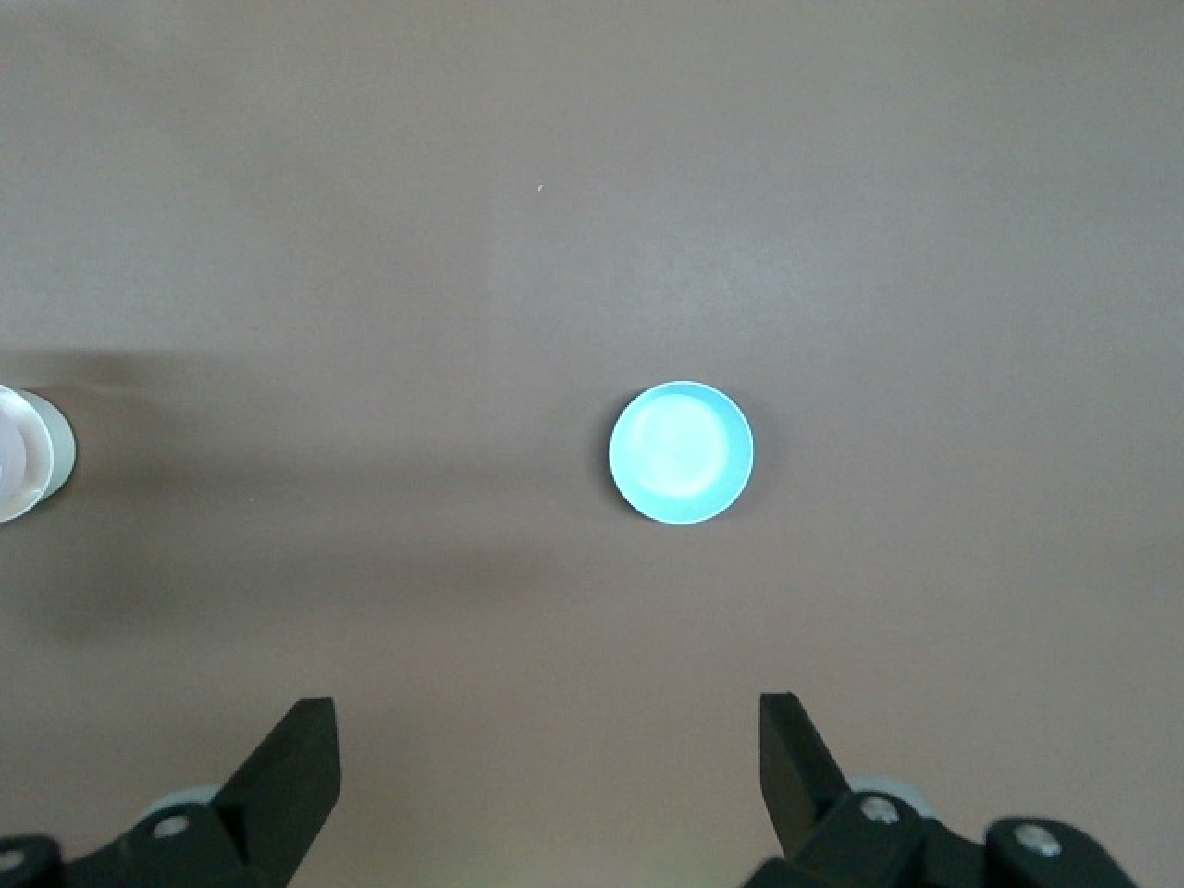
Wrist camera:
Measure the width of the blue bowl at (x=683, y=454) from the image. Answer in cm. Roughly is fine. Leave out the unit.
12
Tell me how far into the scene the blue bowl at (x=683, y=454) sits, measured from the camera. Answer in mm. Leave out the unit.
635
